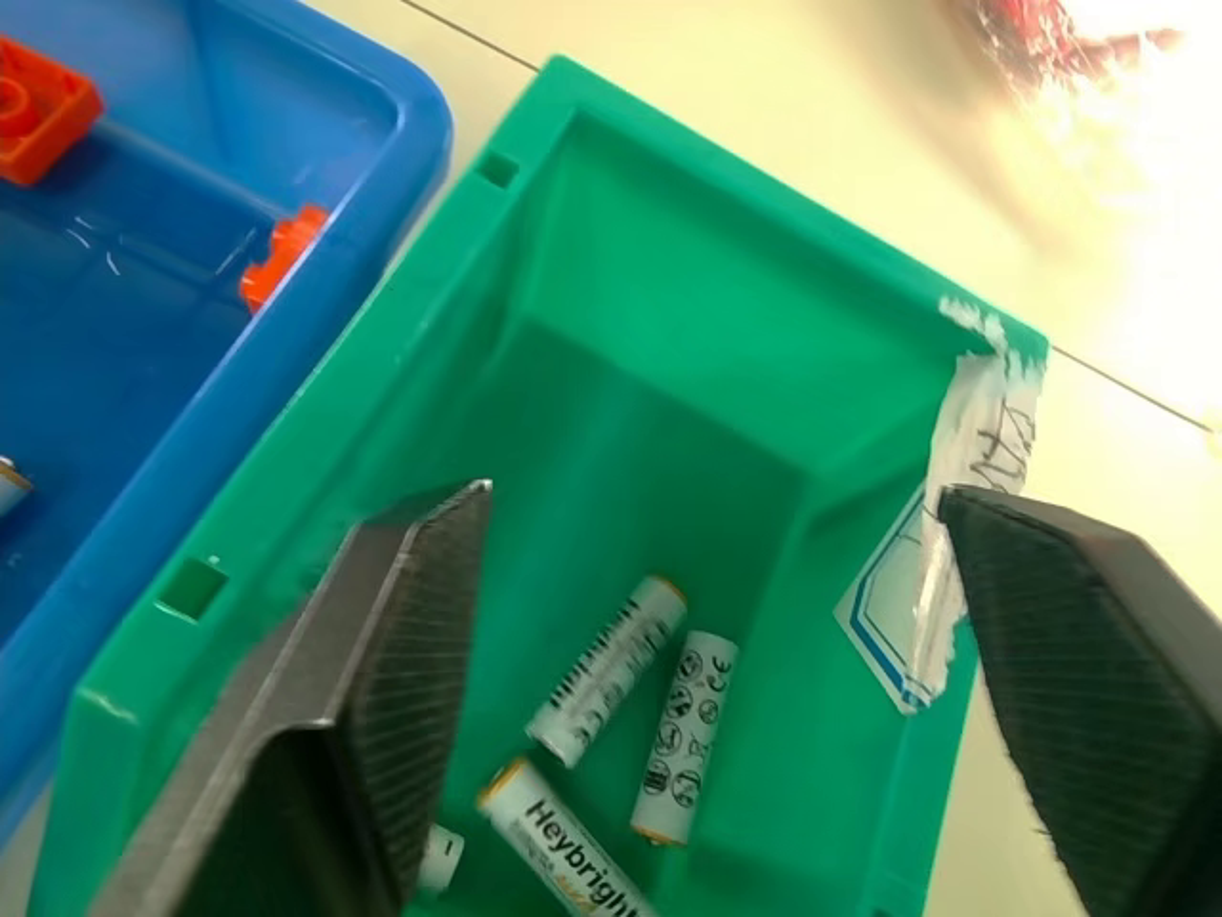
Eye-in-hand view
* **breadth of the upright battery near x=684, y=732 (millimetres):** 14
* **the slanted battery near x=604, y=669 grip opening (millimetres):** 15
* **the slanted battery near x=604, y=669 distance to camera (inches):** 7.4
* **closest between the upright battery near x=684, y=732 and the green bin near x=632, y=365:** upright battery
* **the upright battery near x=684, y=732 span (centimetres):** 5.2
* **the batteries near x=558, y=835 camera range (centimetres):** 16.9
